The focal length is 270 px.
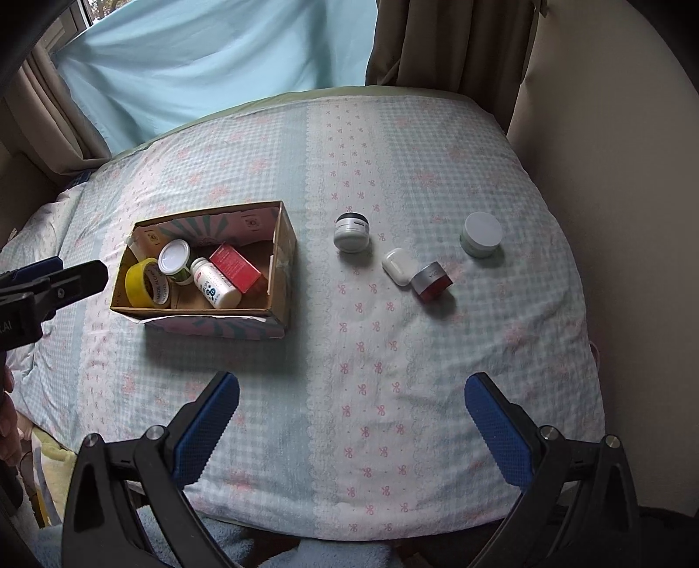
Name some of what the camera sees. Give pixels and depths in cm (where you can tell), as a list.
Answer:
- pale blue curtain (219, 57)
- red-and-silver jar (433, 282): 36.0 cm
- pale green jar (481, 234): 38.3 cm
- cardboard box (282, 258): 35.5 cm
- silver-banded jar (352, 232): 38.8 cm
- small white case (399, 267): 40.1 cm

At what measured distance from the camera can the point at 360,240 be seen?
0.398 meters

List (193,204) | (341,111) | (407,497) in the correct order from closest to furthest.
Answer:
(407,497) → (193,204) → (341,111)

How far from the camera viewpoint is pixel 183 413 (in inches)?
2.98

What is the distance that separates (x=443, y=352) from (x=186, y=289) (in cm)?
45.0

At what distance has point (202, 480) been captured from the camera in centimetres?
30.5

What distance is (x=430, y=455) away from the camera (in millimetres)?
309

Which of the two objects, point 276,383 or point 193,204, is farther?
point 193,204

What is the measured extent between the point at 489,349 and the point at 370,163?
0.411 m

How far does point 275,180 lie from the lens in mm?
496

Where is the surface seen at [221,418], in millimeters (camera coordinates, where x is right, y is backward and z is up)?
(-52, -92, -49)

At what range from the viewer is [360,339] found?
38.2cm

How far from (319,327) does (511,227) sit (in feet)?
1.283

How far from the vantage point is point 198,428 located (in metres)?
0.074

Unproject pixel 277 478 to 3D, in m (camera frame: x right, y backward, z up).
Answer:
(-0.102, -0.309, -0.256)

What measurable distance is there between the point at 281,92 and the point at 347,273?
0.874 metres

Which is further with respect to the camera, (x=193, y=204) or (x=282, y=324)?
(x=193, y=204)

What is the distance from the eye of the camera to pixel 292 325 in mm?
397
